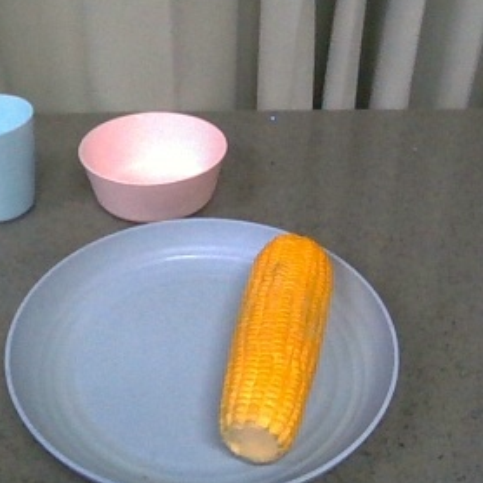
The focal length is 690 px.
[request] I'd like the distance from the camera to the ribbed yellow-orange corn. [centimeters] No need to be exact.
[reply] 37 centimetres
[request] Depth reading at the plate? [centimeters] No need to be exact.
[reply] 40 centimetres
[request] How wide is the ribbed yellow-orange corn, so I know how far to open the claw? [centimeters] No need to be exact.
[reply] 5 centimetres
